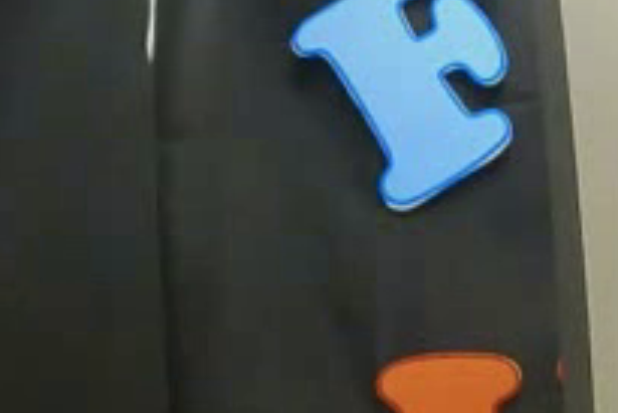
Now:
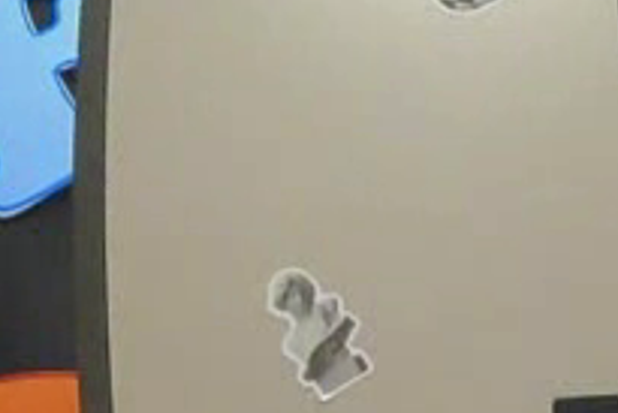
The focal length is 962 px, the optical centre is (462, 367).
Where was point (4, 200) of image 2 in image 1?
[401, 194]
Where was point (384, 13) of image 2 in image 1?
out of view
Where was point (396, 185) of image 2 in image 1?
out of view
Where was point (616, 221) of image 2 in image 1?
out of view
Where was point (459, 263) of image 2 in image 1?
out of view
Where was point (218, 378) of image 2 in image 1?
out of view
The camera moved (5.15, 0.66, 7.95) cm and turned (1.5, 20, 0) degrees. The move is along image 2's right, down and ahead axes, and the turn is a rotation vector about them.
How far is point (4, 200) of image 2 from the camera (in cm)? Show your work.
In image 1: (401, 194)
Lens distortion: too large to triangulate
Estimated depth ~ 87.9 cm
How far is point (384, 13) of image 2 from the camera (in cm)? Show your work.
In image 1: out of view, so can't triangulate
Estimated depth ~ 42.5 cm
